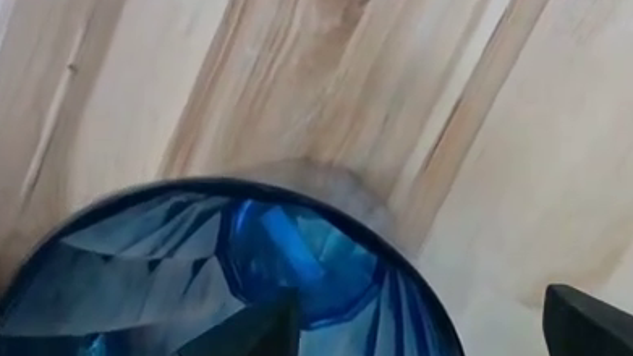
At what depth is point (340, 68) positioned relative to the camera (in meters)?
0.20

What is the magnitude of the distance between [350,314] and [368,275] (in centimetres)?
1.8

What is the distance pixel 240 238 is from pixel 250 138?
1.52 inches

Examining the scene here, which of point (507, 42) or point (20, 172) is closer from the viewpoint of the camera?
point (507, 42)

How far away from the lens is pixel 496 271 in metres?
0.21

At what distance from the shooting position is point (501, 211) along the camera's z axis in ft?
0.66

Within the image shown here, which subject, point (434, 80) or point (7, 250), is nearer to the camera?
point (434, 80)

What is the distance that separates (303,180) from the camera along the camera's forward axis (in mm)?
203

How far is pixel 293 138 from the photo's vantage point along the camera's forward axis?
0.20 m

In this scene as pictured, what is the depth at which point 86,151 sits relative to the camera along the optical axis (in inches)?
8.41

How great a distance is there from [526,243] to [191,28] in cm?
15.3

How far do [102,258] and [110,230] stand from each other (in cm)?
1.1

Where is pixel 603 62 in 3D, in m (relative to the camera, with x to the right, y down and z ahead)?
(0.108, -0.044, 0.189)

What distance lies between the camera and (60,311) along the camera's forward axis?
0.371 feet

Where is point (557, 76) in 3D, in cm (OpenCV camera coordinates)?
(9.1, -3.8, 19.1)

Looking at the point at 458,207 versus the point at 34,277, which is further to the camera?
the point at 458,207

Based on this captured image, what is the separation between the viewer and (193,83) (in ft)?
0.67
